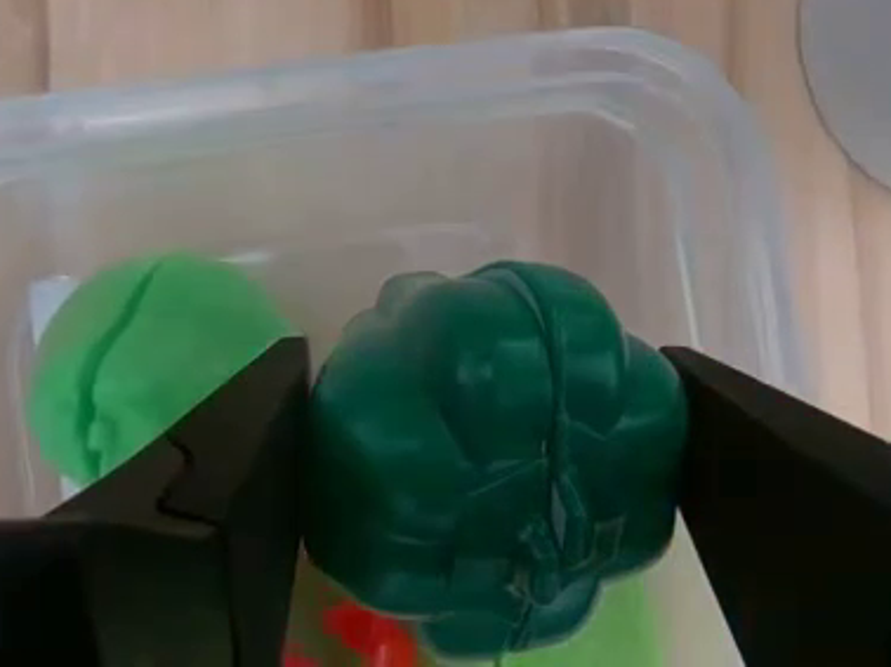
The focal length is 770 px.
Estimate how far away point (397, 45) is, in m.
0.183
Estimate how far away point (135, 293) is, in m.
0.121
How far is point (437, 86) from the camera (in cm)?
18.2
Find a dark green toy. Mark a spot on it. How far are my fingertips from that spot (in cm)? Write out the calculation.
Where the fingertips would meet: at (487, 382), depth ~ 10.9 cm
Dark green toy: at (503, 415), depth ~ 7.8 cm
Ahead = object depth - fingertip depth = 7.8 - 10.9 = -3.1 cm
Right of the fingertips ~ -0.1 cm
Down from the fingertips ~ -0.2 cm
Total distance = sqrt(ahead**2 + right**2 + down**2) = sqrt((-3.1)**2 + (-0.1)**2 + (-0.2)**2) = 3.1 cm
